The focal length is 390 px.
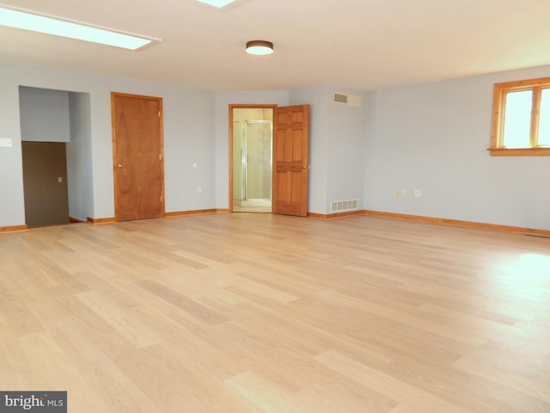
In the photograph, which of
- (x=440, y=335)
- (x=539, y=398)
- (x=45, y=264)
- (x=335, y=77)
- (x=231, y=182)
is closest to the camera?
(x=539, y=398)

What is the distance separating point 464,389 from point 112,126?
20.6 ft

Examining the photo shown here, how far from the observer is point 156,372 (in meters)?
1.87

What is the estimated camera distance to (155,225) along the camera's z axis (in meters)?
6.25

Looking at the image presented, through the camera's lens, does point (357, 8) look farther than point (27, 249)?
No

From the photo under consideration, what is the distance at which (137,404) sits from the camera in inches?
63.9

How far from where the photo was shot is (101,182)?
6449 mm

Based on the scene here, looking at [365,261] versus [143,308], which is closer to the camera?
[143,308]

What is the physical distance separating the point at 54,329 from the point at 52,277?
48.9 inches

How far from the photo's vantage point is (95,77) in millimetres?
6234

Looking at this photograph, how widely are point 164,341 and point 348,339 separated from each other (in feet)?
3.43

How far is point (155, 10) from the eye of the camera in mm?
3602

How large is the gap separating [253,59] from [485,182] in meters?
4.10

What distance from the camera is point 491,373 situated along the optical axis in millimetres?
1874

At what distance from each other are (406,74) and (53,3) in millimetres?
4846

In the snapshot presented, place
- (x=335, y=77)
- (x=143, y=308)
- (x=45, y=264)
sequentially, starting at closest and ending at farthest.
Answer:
1. (x=143, y=308)
2. (x=45, y=264)
3. (x=335, y=77)

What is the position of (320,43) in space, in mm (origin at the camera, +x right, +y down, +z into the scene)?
(525, -1896, 4566)

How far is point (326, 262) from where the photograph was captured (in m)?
3.98

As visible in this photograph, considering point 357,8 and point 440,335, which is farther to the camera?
point 357,8

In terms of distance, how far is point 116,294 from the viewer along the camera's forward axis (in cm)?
298

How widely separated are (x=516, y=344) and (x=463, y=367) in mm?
490

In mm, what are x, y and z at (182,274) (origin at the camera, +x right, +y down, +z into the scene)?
(-835, 610, 3545)

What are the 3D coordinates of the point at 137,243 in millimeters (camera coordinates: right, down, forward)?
(-1697, 463, 4855)
